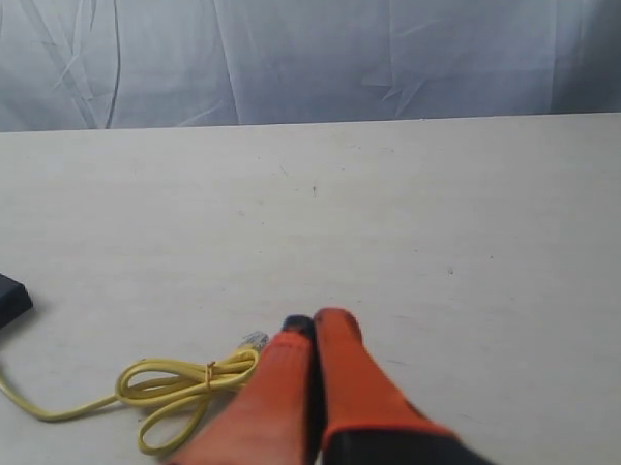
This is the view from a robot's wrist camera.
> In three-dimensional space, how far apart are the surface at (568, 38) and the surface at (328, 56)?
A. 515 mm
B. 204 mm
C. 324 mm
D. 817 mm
C
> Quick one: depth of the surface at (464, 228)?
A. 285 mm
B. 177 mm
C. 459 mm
C
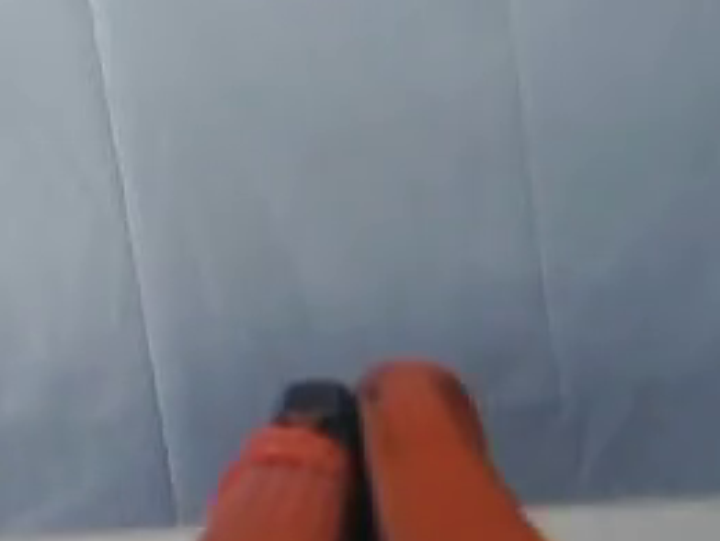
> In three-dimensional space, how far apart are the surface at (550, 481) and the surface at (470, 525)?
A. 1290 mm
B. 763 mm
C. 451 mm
B
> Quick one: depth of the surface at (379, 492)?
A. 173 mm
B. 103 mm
B
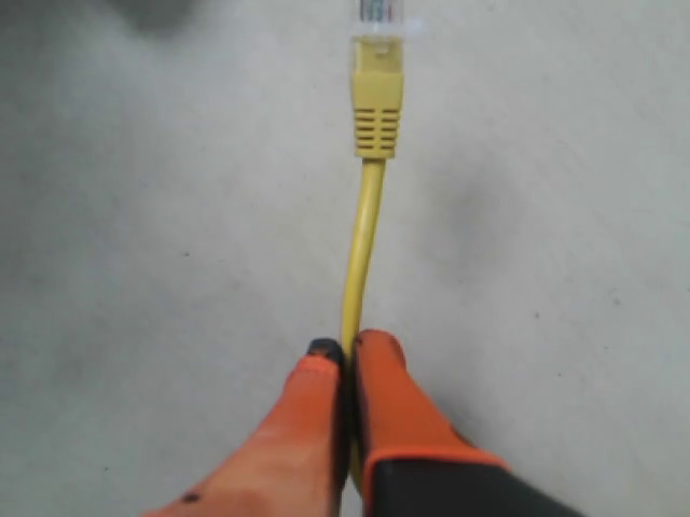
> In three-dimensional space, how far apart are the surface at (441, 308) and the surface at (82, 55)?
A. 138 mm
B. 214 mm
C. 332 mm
A
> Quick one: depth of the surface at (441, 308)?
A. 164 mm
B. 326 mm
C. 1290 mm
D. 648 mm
A
